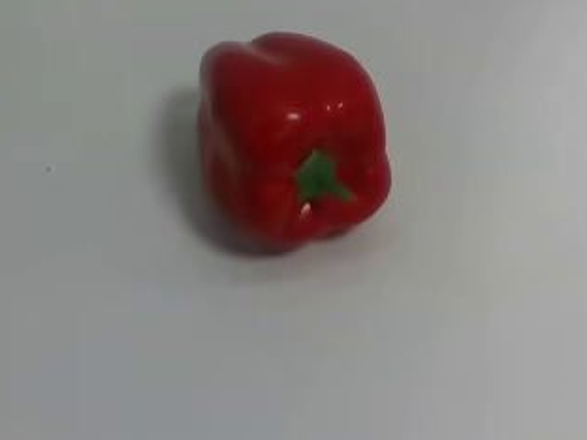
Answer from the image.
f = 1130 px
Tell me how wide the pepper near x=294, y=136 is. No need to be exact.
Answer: I'd estimate 7 cm.
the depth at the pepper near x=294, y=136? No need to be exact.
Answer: It's 41 cm away.
